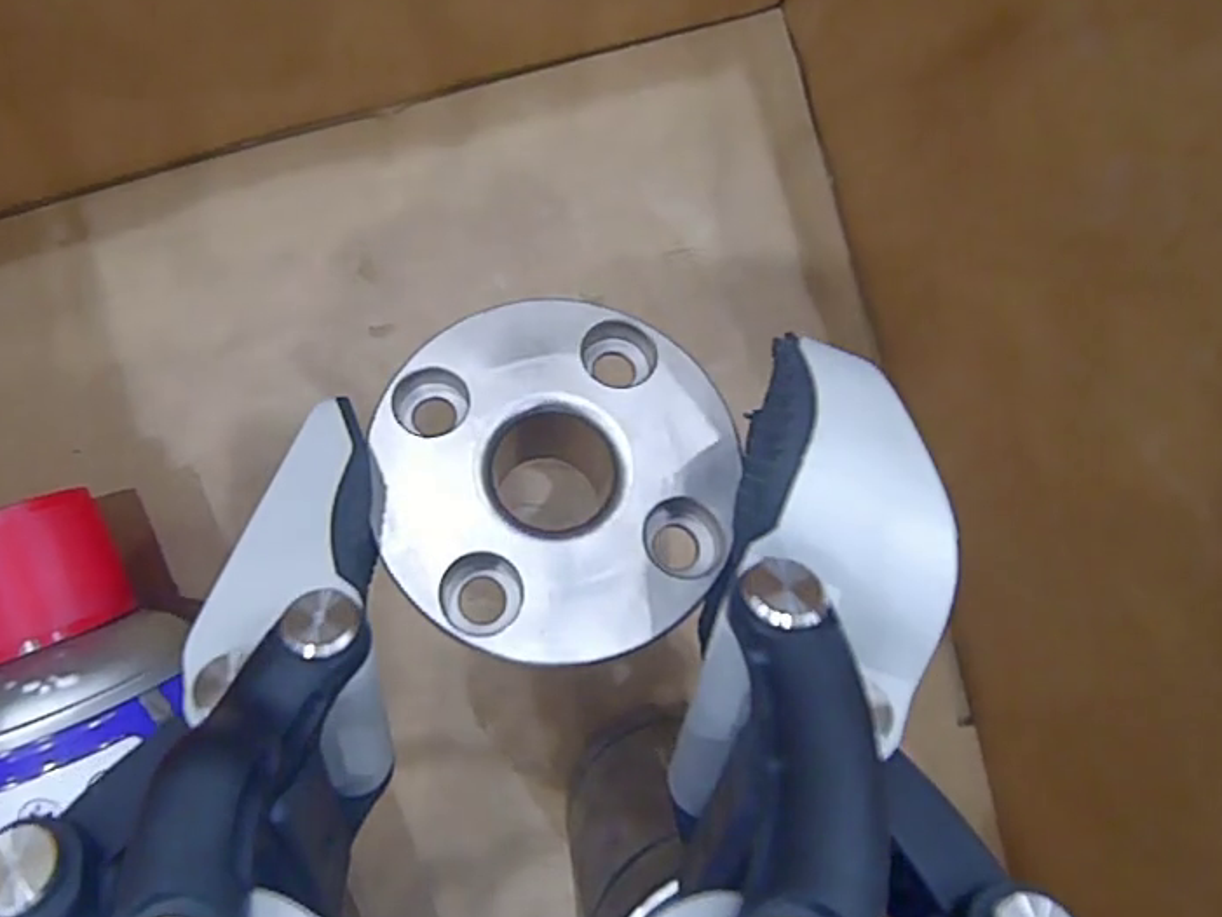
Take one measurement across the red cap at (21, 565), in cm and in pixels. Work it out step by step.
Actual span ≈ 2.6 cm
Endpoints: (3, 510), (48, 645)
Span in the image = √((48 - 3)² + (645 - 510)²) = 142 px
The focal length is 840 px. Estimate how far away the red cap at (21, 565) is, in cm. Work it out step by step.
Distance = focal length · actual span / span in the image = 840 · 2.6 / 142 = 15.4 cm
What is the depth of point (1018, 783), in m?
0.17
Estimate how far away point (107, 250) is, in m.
0.19
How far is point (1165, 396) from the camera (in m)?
0.11
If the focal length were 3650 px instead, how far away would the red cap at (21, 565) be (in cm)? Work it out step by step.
Distance = focal length · actual span / span in the image = 3650 · 2.6 / 142 = 66.8 cm
